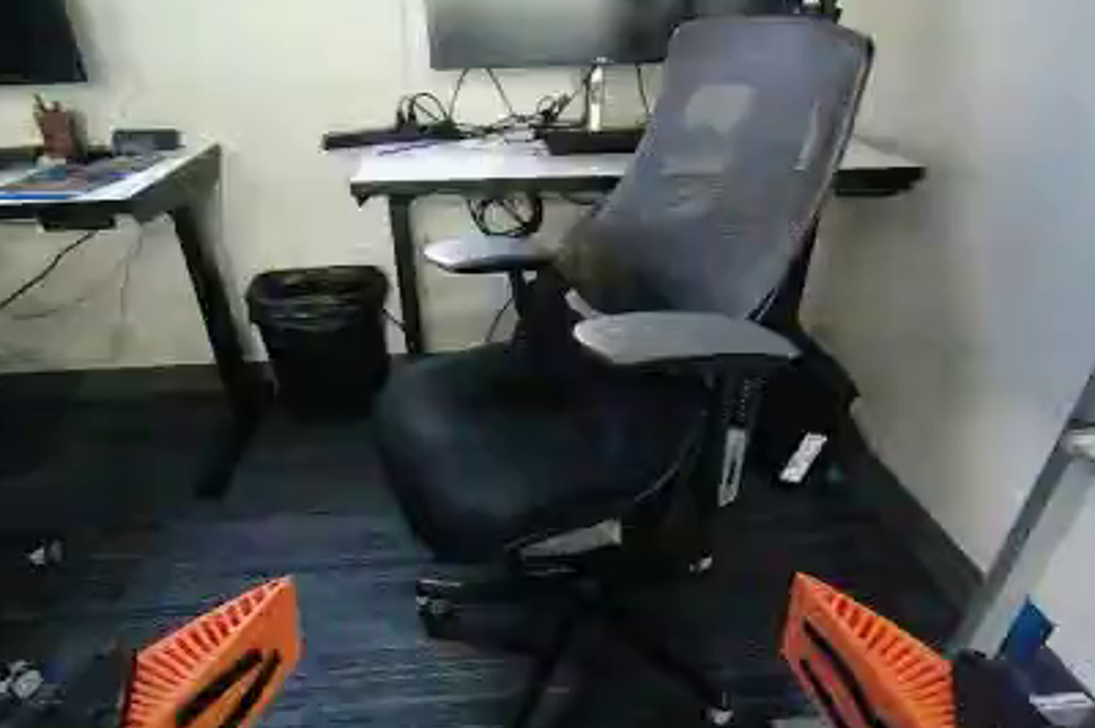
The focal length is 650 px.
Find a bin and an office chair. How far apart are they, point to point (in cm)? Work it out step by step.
Bin: pixel (324, 340), depth ~ 185.2 cm
Office chair: pixel (548, 447), depth ~ 91.2 cm
Difference across the image ~ 67.8 cm
Depth difference = 185.2 - 91.2 = 94.0 cm
Distance = sqrt(difference across the image**2 + depth difference**2) = sqrt(67.8**2 + 94.0**2) = 115.9 cm
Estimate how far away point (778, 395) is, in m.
1.708
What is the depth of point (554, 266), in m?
1.121
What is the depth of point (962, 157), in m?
1.305
